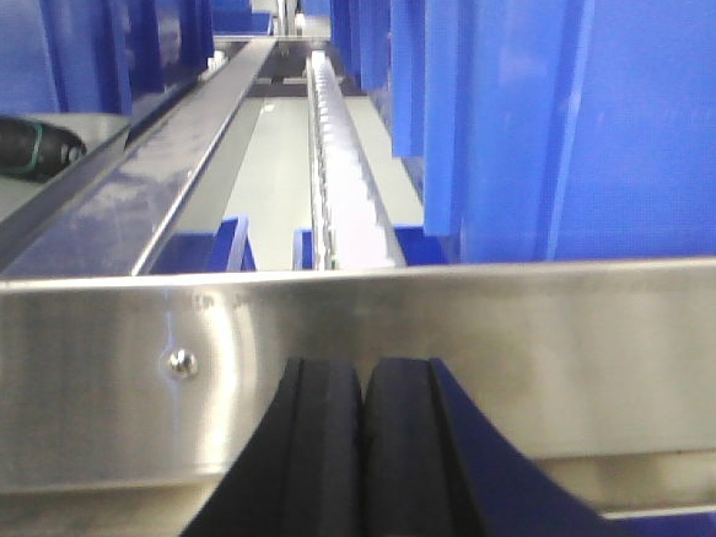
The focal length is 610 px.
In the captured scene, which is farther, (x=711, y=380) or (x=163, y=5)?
(x=163, y=5)

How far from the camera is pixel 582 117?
0.624 feet

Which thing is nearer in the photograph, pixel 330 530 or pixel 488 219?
pixel 330 530

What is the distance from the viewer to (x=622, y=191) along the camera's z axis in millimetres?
203

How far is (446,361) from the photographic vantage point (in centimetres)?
19.3

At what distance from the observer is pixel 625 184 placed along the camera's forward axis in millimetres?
202

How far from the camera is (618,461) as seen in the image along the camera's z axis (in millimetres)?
209

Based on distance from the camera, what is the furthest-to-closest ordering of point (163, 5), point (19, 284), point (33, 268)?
1. point (163, 5)
2. point (33, 268)
3. point (19, 284)

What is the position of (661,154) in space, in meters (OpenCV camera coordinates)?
(0.100, -0.038, 0.199)

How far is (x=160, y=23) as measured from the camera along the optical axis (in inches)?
20.62

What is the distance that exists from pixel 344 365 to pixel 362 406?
10mm

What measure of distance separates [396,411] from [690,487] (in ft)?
0.581

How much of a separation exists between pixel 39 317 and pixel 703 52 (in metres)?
0.216

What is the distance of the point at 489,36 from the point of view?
0.187 m

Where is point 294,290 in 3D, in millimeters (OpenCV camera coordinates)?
(-20, 7, 190)

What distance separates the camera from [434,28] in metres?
0.213

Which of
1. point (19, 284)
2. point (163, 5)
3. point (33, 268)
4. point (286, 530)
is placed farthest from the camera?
point (163, 5)

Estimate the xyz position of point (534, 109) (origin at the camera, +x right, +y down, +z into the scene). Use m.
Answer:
(0.057, -0.051, 0.194)

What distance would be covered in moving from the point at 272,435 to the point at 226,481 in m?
0.011

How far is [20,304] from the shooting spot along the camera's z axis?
18.3 cm

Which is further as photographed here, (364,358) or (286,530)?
(364,358)

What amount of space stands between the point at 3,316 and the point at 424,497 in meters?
0.155

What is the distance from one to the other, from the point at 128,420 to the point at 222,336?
3.7 cm
